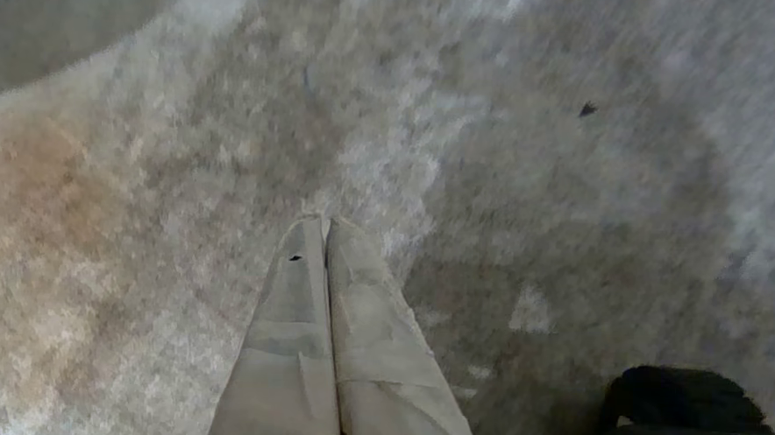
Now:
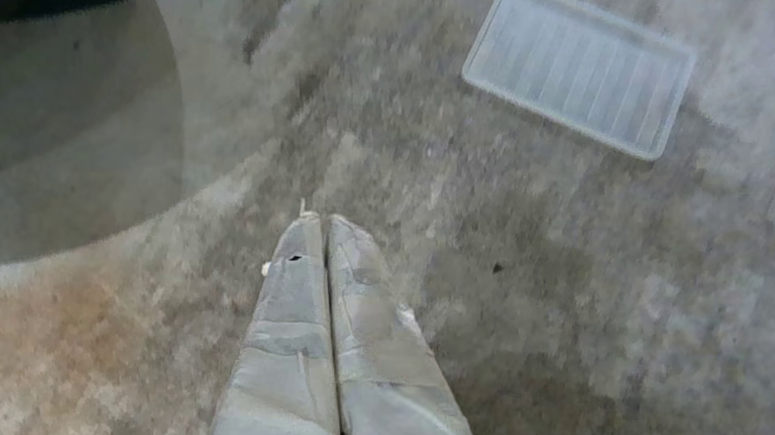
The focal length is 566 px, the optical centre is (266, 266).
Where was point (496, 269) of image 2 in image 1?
[585, 110]
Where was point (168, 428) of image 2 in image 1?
[162, 310]
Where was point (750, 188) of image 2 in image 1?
out of view
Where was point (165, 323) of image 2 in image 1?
[148, 185]
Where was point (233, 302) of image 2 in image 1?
[233, 157]
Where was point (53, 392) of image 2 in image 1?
[23, 269]
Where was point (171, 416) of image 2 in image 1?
[164, 296]
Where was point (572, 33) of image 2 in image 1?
out of view
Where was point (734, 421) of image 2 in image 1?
out of view
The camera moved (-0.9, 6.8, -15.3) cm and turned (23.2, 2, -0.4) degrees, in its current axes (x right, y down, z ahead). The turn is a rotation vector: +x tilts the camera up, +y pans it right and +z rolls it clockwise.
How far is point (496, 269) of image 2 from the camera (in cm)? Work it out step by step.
In image 1: (585, 110)
Lens distortion: small
Without the rotation = (585, 110) rotated by (-23.2, -2, 0.4) degrees = (552, 346)
Shift in y = 346 - 269 = 77 px
Pixels from centre = 346 - 266 = 80 px
Depth = (focal length * move down - pixels from centre * move ahead) / shift = (566 * 6.8 - 80 * (-15.3)) / 77 = (3848.8 - (-1224)) / 77 = 5072.8 / 77 = 65.9 cm
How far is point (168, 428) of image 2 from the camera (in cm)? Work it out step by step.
In image 1: (162, 310)
Lens distortion: small
Without the rotation = (162, 310) rotated by (-23.2, -2, 0.4) degrees = (125, 563)
Shift in y = 563 - 428 = 135 px
Pixels from centre = 563 - 266 = 297 px
Depth = (focal length * move down - pixels from centre * move ahead) / shift = (566 * 6.8 - 297 * (-15.3)) / 135 = (3848.8 - (-4544.1)) / 135 = 8392.9 / 135 = 62.2 cm
